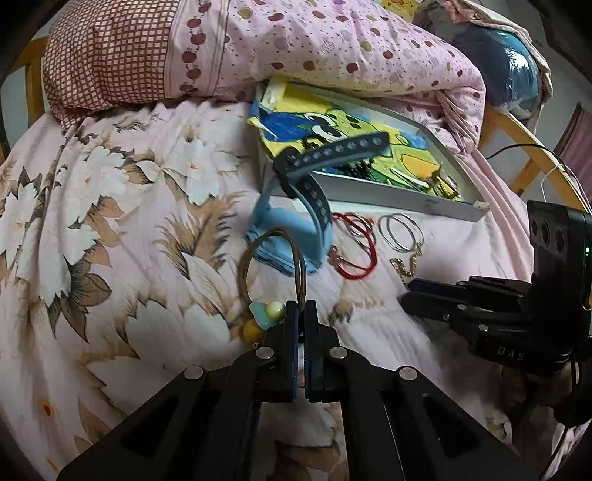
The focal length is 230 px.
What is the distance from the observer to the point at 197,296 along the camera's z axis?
120mm

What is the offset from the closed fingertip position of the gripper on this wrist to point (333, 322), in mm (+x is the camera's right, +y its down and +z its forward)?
(22, 10, 3)

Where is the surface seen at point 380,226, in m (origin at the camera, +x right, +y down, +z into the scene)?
(0.078, -0.021, 0.203)

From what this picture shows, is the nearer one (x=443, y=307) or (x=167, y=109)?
(x=443, y=307)

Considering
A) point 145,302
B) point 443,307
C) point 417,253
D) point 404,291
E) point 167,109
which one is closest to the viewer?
point 145,302

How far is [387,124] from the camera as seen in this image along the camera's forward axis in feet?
1.225

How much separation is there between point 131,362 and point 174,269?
0.062 m

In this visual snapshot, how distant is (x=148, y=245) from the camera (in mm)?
125

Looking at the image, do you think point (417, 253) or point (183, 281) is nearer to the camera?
point (183, 281)

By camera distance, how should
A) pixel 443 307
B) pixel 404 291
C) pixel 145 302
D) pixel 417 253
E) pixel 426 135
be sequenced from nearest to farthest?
1. pixel 145 302
2. pixel 443 307
3. pixel 404 291
4. pixel 417 253
5. pixel 426 135

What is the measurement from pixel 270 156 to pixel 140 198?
0.360ft

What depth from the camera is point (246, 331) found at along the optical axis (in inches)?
4.67

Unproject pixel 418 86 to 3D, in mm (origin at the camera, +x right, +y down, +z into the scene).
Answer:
(222, -298, 292)

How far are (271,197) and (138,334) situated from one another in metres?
0.144

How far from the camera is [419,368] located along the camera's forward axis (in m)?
0.124

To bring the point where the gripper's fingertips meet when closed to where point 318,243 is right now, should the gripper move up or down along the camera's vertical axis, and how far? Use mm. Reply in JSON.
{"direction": "up", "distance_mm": 38}

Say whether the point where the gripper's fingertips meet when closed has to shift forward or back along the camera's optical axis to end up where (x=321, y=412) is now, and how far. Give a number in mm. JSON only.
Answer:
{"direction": "back", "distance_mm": 32}

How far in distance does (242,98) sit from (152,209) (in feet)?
0.825

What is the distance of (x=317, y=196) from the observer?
0.121 m

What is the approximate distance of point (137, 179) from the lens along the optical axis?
15.6 cm

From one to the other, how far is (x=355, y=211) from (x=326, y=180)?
0.152 ft

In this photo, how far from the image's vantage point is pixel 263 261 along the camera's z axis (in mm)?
147

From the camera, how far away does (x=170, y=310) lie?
11.0cm

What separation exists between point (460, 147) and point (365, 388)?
0.592 metres

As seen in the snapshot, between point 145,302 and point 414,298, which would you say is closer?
point 145,302

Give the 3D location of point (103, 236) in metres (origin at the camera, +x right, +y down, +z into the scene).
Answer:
(-0.136, -0.009, 0.116)

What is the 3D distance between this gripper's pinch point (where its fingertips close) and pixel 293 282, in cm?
2.1
